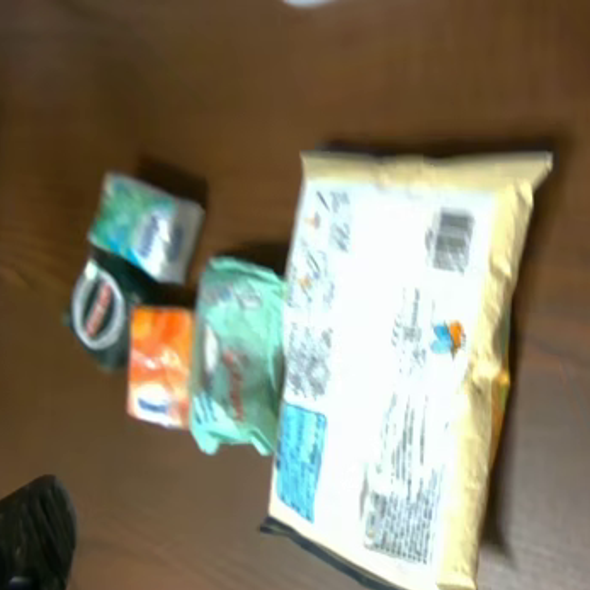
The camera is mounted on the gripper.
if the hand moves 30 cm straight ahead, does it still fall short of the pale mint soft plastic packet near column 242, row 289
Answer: no
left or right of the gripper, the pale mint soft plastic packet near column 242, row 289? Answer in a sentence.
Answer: Pretty sure it's left.
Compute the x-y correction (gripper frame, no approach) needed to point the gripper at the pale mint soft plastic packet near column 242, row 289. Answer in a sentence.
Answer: Shift 5.4 cm to the left and 4.9 cm down.
